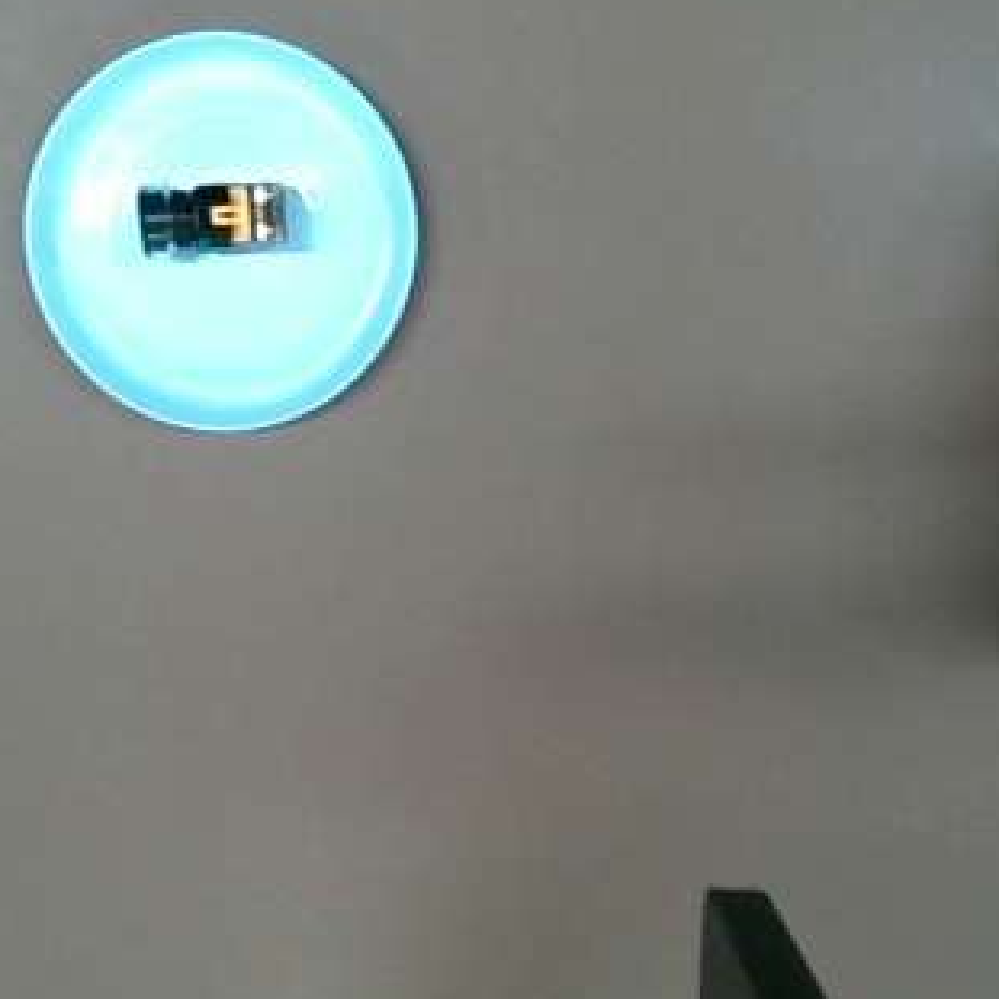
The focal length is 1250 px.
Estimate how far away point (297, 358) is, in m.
0.602
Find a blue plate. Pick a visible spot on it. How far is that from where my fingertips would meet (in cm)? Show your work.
Where the fingertips would meet: at (336, 956), depth ≈ 16.4 cm
Blue plate: at (223, 342), depth ≈ 60.3 cm
Ahead = object depth − fingertip depth = 60.3 − 16.4 = 43.9 cm
Right of the fingertips ≈ -8.2 cm
Down from the fingertips ≈ -13.2 cm
Distance = √(ahead² + right² + down²) = √(43.9² + (-8.2)² + (-13.2)²) = 46.6 cm
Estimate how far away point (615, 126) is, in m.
0.585
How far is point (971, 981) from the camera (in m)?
0.650
